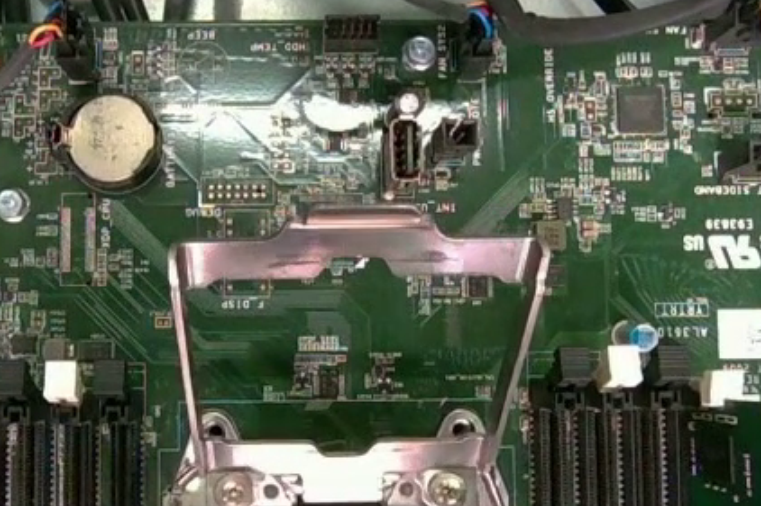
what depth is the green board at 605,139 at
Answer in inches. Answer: Its depth is about 6.5 inches.
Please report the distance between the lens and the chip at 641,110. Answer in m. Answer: Maybe 0.166 metres.
